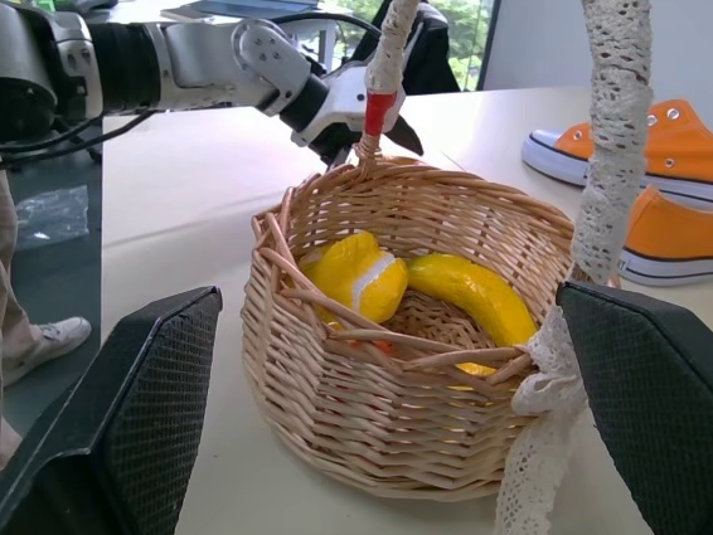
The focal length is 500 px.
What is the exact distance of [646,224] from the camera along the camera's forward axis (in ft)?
1.33

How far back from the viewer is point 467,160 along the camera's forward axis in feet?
2.07

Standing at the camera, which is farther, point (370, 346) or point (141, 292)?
point (141, 292)

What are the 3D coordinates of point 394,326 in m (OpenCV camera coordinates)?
(0.025, 0.039, 0.330)

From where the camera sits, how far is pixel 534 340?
180 millimetres

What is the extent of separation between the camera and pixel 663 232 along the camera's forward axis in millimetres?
404

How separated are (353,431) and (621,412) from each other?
14.8cm

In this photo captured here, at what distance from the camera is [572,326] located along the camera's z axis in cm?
10.2

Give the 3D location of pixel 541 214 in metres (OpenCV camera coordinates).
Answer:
(0.114, -0.033, 0.311)

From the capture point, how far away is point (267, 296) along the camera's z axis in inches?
8.95

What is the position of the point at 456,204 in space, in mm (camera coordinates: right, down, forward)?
(68, -43, 344)

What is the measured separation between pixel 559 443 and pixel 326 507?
0.12 metres

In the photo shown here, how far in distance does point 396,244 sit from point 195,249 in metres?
0.17

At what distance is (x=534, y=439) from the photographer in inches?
7.45

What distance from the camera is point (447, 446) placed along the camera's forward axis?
0.658 ft

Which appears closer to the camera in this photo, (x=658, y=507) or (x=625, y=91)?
(x=658, y=507)

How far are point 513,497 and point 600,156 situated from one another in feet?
0.48

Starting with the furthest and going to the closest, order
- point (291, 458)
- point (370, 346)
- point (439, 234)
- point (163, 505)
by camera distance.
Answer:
point (439, 234), point (291, 458), point (370, 346), point (163, 505)

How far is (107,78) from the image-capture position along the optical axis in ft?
0.98

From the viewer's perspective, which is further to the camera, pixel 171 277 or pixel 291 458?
pixel 171 277

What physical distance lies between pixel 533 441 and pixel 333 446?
0.09 meters

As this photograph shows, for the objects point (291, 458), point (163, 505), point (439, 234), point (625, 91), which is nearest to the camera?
point (163, 505)

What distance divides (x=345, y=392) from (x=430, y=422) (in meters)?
0.04
